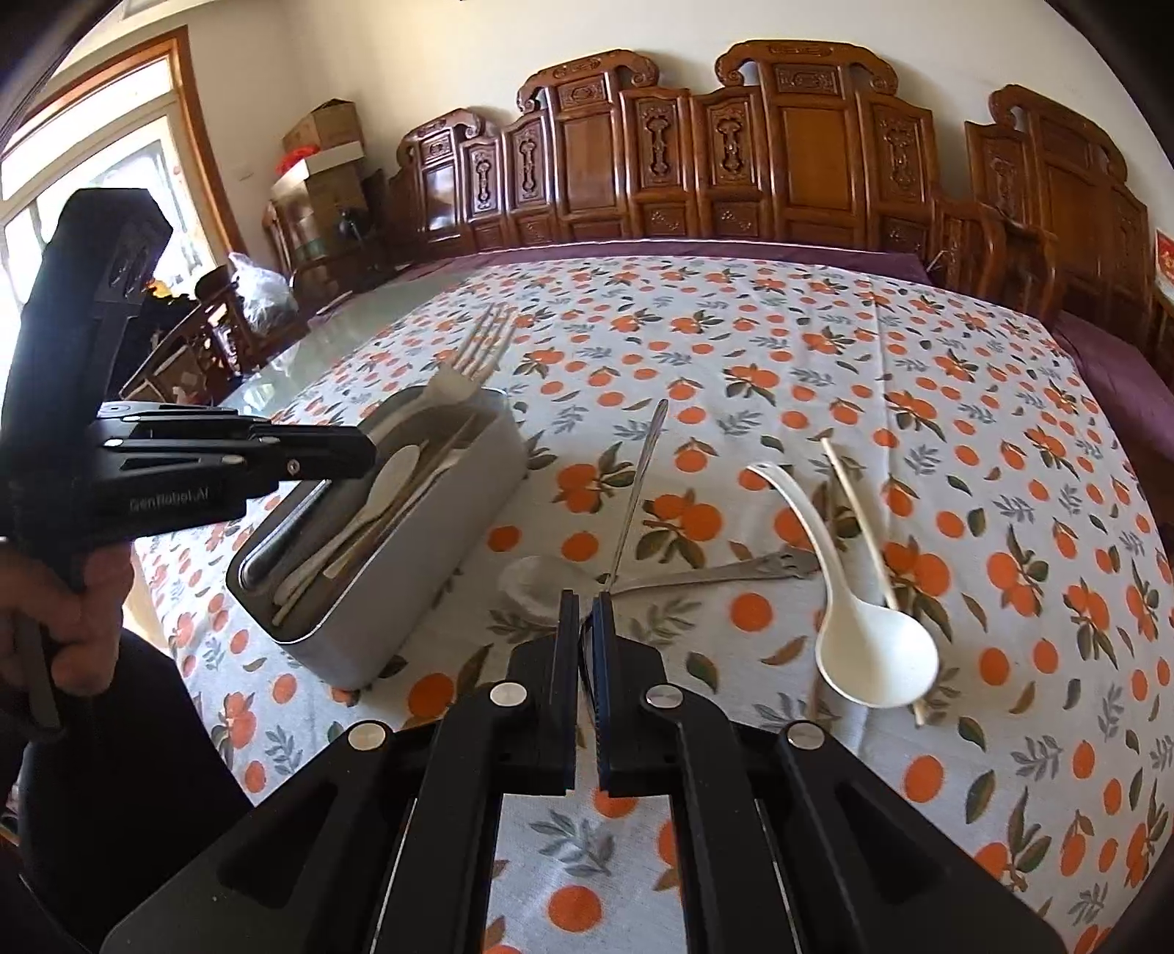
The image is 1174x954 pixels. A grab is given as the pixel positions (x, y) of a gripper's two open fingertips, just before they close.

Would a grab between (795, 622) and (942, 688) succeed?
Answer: Yes

